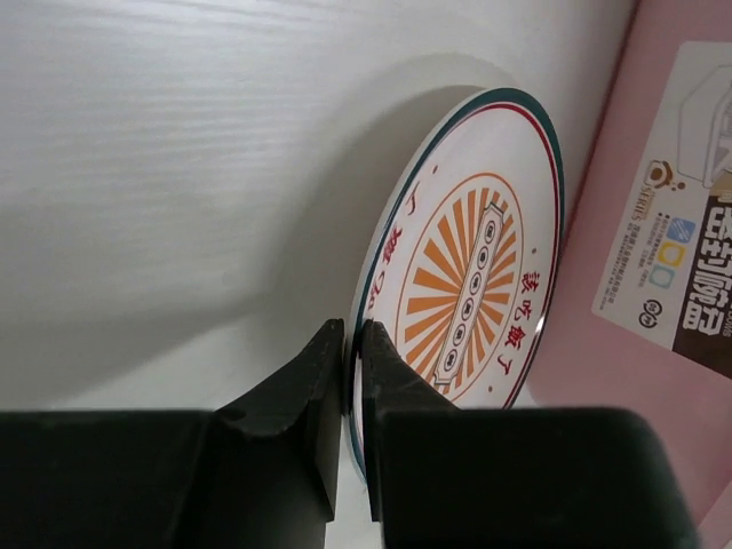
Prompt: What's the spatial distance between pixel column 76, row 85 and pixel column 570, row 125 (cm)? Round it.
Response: 22 cm

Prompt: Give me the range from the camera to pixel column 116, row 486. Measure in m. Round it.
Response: 0.03 m

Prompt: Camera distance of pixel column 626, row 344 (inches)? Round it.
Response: 10 in

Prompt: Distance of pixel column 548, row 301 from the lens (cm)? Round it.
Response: 28 cm

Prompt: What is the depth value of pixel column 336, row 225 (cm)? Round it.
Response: 16 cm

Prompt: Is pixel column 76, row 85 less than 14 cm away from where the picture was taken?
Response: Yes

